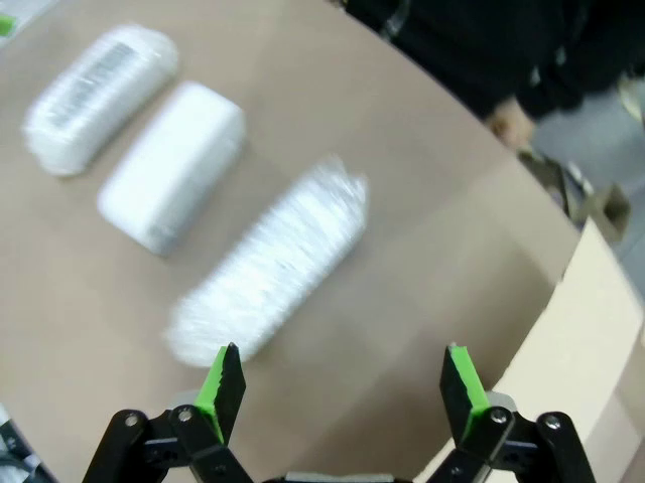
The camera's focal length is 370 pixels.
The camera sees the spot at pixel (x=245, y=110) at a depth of 34.4cm.
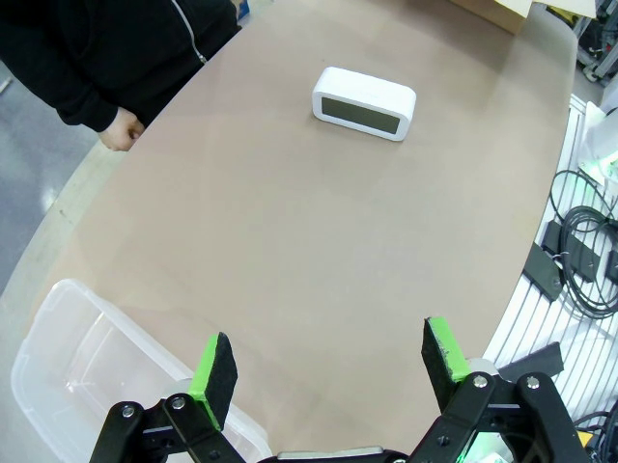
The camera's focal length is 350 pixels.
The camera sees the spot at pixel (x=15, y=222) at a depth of 141.0cm.
